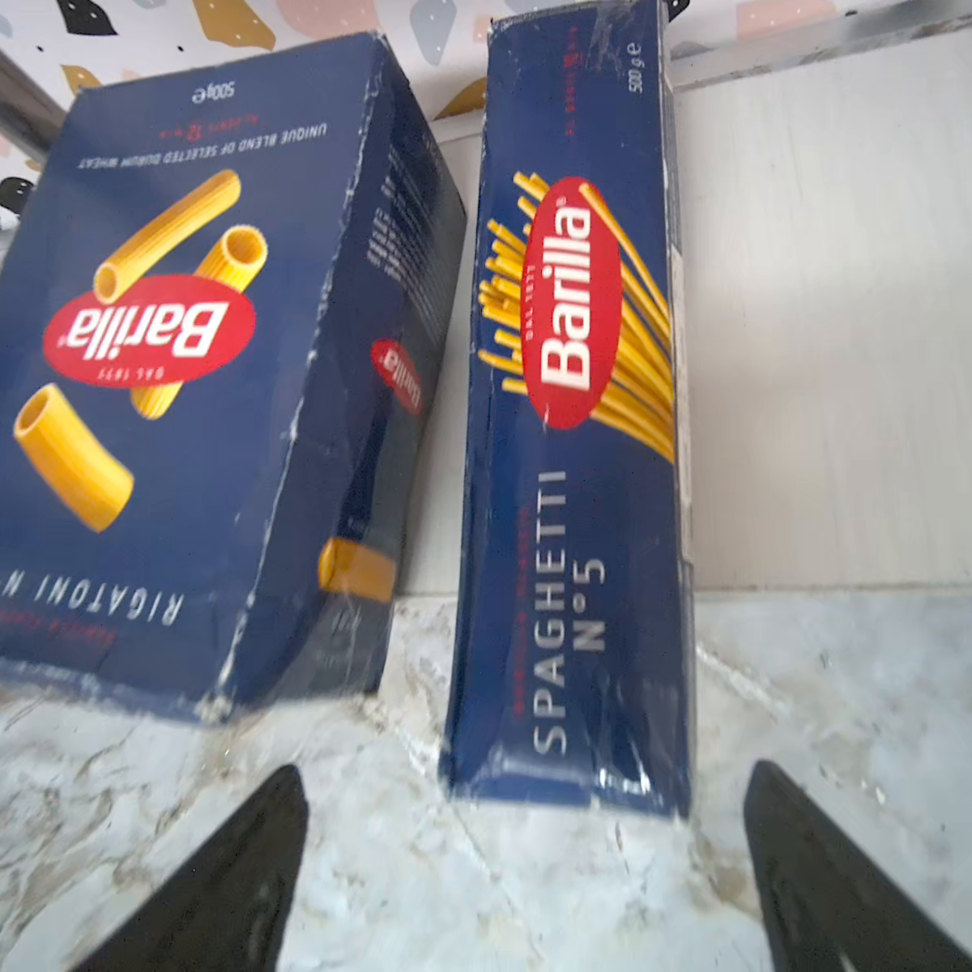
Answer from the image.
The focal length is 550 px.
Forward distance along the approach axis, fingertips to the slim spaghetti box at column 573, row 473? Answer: roughly 7.8 centimetres
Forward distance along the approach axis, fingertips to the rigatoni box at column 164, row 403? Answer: roughly 9.1 centimetres
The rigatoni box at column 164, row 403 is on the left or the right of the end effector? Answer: left
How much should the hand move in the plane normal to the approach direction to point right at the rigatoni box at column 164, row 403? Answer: 10.9 centimetres left and 3.5 centimetres up
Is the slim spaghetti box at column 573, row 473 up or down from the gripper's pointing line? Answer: up
